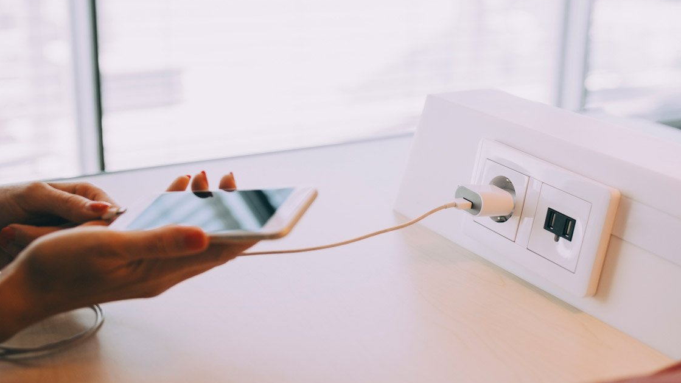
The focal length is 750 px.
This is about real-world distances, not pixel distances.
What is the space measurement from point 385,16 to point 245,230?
6.46 ft

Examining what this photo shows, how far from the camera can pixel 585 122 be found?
81 centimetres

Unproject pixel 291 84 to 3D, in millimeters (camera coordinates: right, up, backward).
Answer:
(-150, 330, -2338)

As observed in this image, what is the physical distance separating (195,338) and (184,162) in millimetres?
522

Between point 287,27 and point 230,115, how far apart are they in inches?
12.4

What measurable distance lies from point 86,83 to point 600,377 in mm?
1544

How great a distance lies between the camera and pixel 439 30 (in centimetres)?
258

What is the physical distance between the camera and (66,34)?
186 centimetres

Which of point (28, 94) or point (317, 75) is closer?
point (28, 94)

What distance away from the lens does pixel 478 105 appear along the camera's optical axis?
0.86 meters

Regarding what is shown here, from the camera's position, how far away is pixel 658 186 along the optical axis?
0.63 m

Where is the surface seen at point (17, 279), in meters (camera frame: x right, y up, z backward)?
(-0.24, -0.07, -0.58)

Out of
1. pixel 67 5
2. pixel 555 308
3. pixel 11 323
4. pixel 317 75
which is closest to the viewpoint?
pixel 11 323

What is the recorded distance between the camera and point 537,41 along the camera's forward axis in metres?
2.75

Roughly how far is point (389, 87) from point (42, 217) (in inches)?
74.0

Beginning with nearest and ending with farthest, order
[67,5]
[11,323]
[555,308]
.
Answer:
[11,323] → [555,308] → [67,5]

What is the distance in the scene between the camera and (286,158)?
3.86ft

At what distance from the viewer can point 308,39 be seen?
232cm

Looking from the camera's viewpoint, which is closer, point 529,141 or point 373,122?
point 529,141

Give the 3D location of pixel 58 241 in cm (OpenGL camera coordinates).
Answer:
(-21, -4, -57)

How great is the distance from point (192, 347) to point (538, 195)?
36 centimetres

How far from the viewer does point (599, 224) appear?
665mm

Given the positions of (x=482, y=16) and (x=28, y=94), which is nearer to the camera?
(x=28, y=94)
